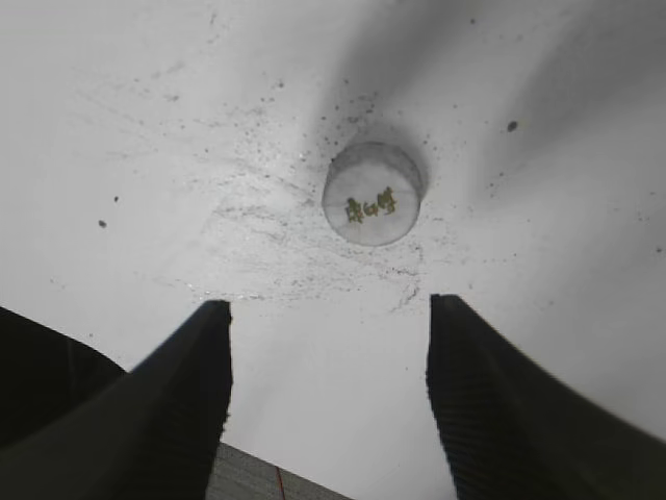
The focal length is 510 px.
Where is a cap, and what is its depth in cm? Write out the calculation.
Position in the image: (370, 194)
Endpoints: (362, 245), (383, 143)
Size in pixels = √((383 − 362)² + (245 − 143)²) = 104 px
Physical size ≈ 3.1 cm
Distance from the camera = focal length × physical size ÷ size in pixels = 510 × 3.1 ÷ 104 = 15.2 cm
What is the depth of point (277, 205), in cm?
16.7
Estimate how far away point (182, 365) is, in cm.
8.8
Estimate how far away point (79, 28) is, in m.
0.15
